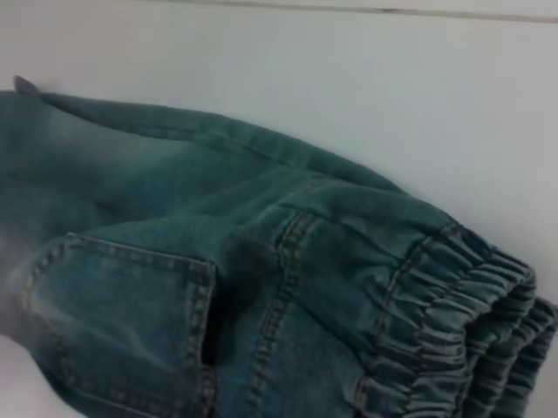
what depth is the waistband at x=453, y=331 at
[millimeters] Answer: Approx. 218 millimeters.
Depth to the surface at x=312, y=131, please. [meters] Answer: Approx. 0.368 meters.
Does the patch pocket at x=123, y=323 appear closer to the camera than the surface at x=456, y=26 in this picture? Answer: Yes.
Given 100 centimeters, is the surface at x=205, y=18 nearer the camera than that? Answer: Yes.
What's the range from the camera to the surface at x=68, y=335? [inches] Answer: Approx. 13.2 inches.
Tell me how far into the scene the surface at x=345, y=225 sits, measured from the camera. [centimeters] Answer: Approx. 26.0 centimeters.
